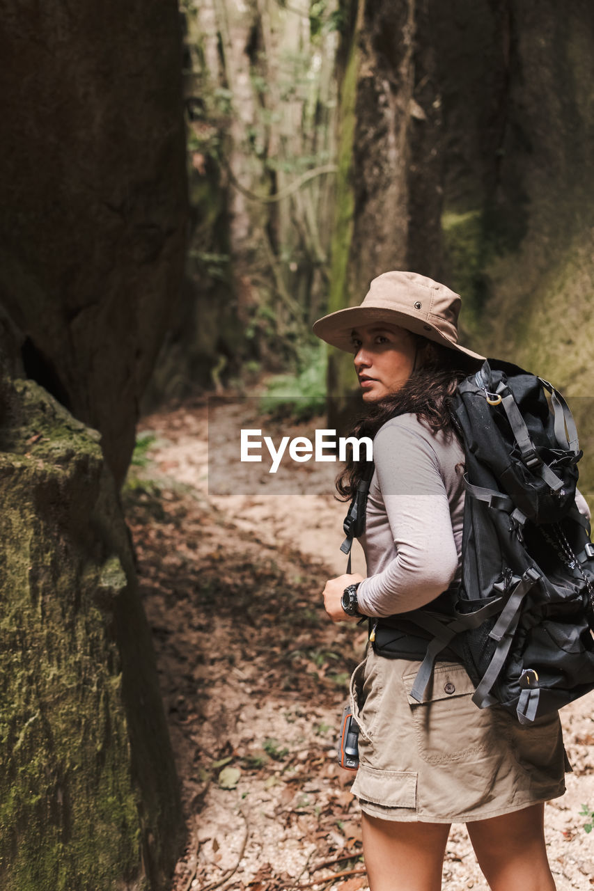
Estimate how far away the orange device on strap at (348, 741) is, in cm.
205.9
